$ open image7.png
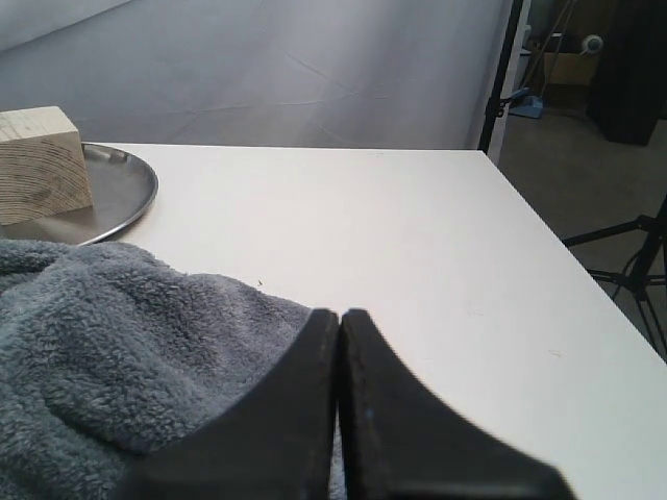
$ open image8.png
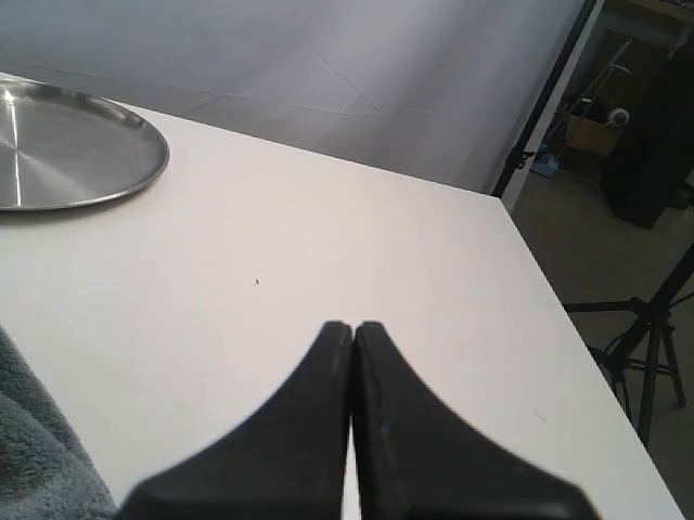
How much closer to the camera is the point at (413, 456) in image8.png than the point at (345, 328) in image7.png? 4.0 cm
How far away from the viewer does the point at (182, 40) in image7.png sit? around 100.5 cm
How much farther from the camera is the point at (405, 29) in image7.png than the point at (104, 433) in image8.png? 73.0 cm
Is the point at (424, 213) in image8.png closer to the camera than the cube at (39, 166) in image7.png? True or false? false
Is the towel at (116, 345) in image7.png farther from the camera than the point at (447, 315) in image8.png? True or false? false
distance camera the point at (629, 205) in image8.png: around 288.1 cm
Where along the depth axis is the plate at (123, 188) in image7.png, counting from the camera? around 54.0 cm
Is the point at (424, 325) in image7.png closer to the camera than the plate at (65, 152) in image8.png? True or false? true
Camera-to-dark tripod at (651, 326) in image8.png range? around 122.3 cm
